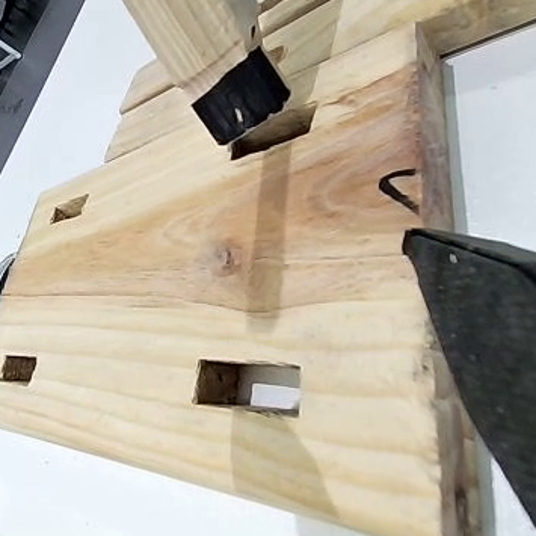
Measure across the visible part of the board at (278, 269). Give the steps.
Real size ~ 14.9 cm
Opposite edges: (216, 488), (339, 56)
Size in pixels = sqrt((339 - 216)**2 + (488 - 56)**2) = 449 px
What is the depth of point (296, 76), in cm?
18.1
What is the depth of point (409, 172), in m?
0.127
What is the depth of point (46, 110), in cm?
51.8
